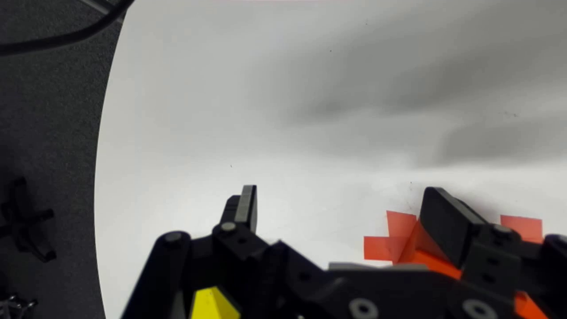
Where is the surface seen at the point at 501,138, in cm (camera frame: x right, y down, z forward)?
(12.4, -1.1, 16.9)

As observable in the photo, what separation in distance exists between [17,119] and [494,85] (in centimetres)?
258.0

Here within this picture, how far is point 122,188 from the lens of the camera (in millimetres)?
352

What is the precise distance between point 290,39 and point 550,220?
0.623 feet

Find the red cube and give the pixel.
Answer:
(436,264)

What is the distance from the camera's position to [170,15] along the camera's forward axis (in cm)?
26.1

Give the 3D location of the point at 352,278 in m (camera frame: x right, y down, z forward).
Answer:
(0.021, 0.033, 0.085)

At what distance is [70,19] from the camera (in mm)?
1506

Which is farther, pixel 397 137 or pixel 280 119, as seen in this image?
pixel 280 119

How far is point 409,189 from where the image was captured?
19.8cm

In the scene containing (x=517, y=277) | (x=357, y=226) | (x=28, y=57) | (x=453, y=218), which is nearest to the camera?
(x=517, y=277)

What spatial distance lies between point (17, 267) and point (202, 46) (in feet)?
10.643

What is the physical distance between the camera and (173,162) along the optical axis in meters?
0.300

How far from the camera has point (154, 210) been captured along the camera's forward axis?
331 mm

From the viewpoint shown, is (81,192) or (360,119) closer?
(360,119)

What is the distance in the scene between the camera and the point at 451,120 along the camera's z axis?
179mm

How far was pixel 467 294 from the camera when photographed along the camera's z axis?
73 millimetres

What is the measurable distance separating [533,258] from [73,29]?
1917 millimetres
